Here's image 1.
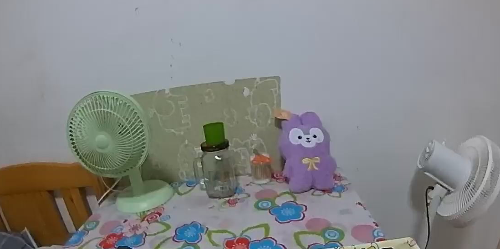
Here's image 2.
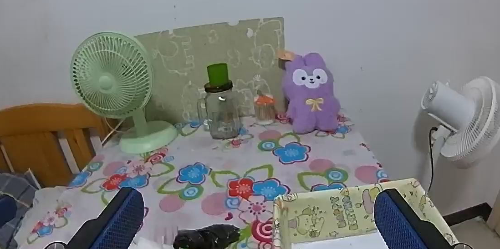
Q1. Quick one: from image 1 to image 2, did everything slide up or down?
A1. up

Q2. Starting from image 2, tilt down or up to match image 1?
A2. up

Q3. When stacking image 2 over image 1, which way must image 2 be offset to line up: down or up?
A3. down

